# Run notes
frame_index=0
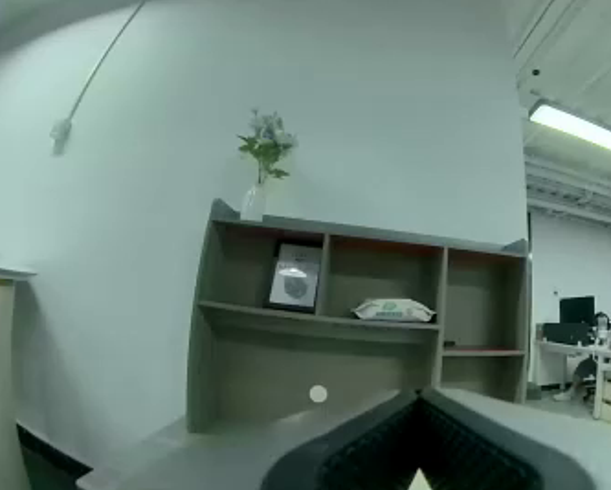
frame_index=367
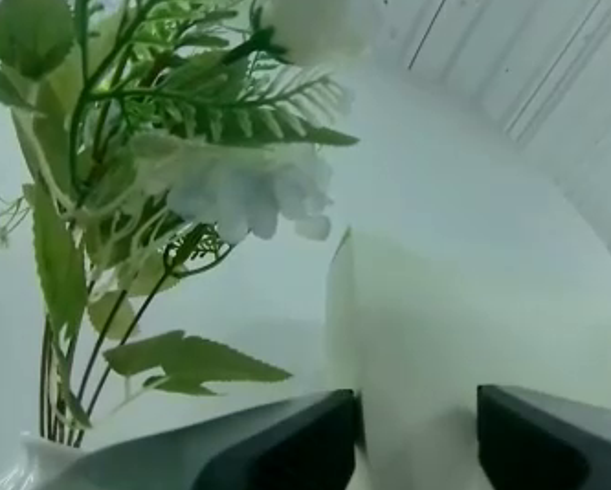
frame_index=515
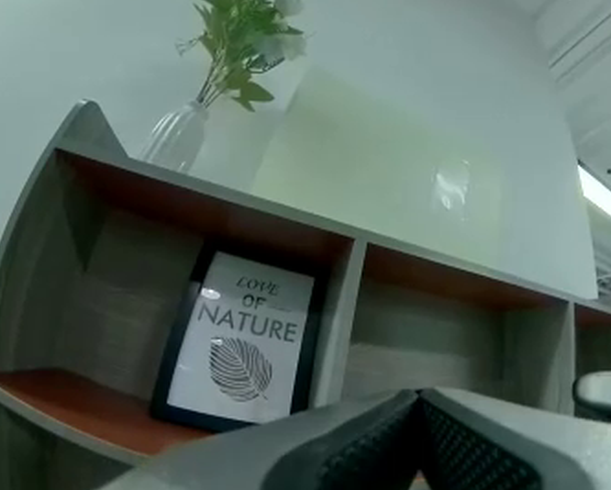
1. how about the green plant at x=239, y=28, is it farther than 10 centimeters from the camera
Yes
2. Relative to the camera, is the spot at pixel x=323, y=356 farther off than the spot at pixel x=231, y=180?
No
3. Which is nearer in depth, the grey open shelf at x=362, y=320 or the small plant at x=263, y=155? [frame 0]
grey open shelf
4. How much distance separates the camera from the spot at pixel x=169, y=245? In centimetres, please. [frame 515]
35.1
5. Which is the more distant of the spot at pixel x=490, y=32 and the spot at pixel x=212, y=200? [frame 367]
spot at pixel x=490, y=32
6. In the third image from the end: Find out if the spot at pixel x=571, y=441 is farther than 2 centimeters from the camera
Yes
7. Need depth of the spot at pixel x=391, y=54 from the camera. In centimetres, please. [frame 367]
115.7
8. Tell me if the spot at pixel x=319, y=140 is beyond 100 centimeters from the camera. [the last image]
No
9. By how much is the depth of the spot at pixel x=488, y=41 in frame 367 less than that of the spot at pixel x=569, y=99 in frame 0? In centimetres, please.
40.6
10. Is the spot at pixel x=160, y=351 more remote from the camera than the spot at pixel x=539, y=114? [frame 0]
No
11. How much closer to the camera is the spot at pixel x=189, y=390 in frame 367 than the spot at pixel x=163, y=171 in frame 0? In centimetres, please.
87.2
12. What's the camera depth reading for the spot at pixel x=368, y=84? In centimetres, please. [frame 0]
94.2
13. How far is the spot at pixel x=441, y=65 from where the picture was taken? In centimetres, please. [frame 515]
55.6
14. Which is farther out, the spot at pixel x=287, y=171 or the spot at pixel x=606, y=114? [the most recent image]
spot at pixel x=606, y=114
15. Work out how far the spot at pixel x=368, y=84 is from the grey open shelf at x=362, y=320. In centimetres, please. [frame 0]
83.8
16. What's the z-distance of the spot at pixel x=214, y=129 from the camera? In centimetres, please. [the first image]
98.9
